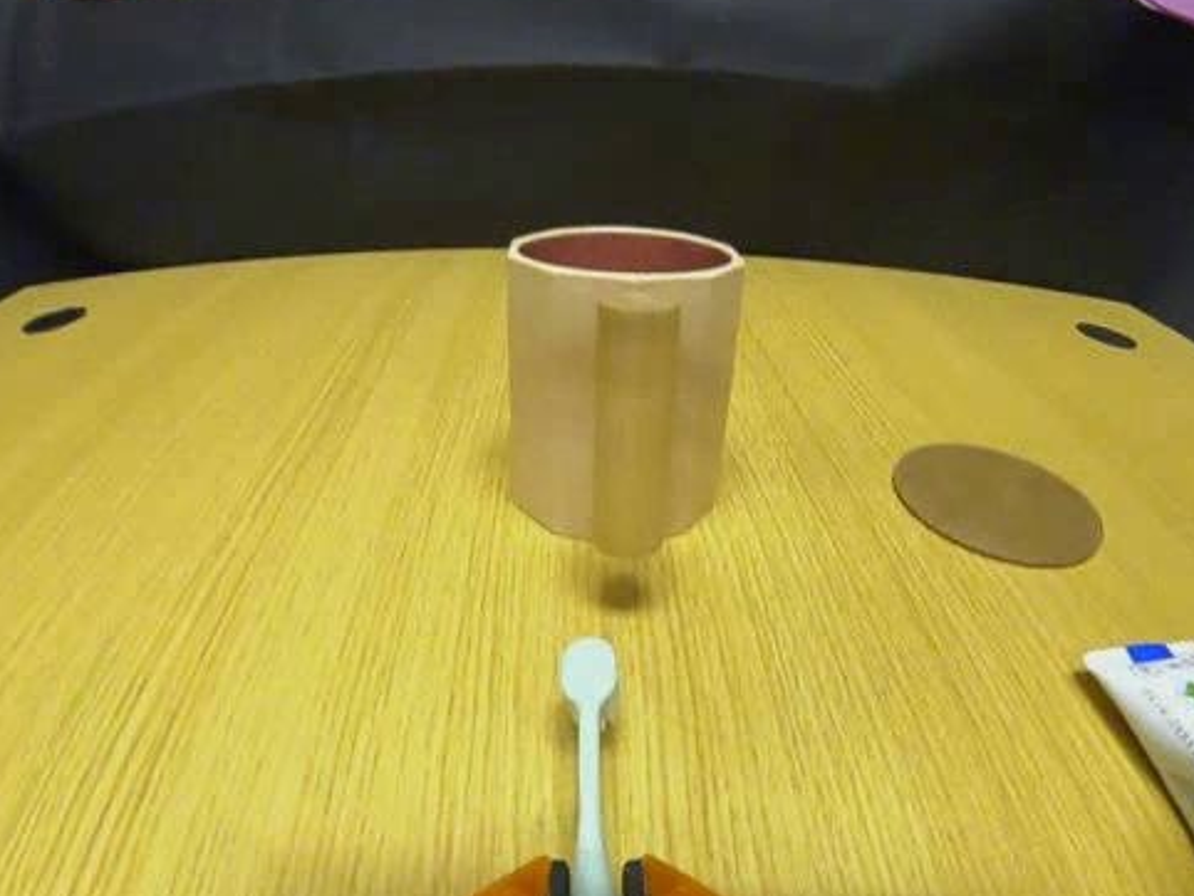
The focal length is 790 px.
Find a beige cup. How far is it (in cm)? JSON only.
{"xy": [627, 293], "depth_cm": 20.1}
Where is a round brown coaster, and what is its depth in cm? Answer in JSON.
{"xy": [979, 496], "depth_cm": 29.7}
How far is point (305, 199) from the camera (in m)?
0.548
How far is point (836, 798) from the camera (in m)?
0.180
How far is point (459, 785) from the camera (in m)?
0.180
